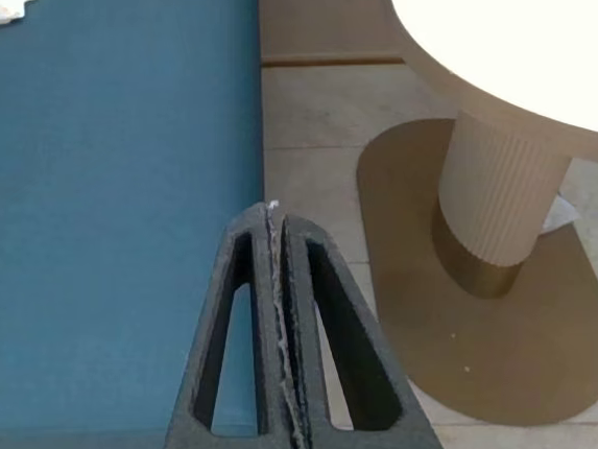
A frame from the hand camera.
Prompt: How far is the spot at pixel [66, 220] from me, looking through this camera? Answer in centimetres. Roughly is fine.
Response: 70

Prompt: Is the spot at pixel [535, 250] more remote from the camera than the spot at pixel [81, 210]?
Response: yep

Prompt: I want to know how far the spot at pixel [66, 302] is from the camera. Answer in centimetres. Roughly is fine.
Response: 63

Prompt: How far is the spot at pixel [536, 209] from where the picture was taken? Answer in centimetres. Roughly is fine.
Response: 111

Prompt: Between the spot at pixel [99, 185] and the spot at pixel [592, 368], what's closest to the camera?
Response: spot at pixel [99, 185]

Prompt: Estimate, in the real 3D scene, the distance from the spot at pixel [99, 185] to the spot at pixel [592, 368]. Answer in centimetres. Roughly is fine.
Response: 85

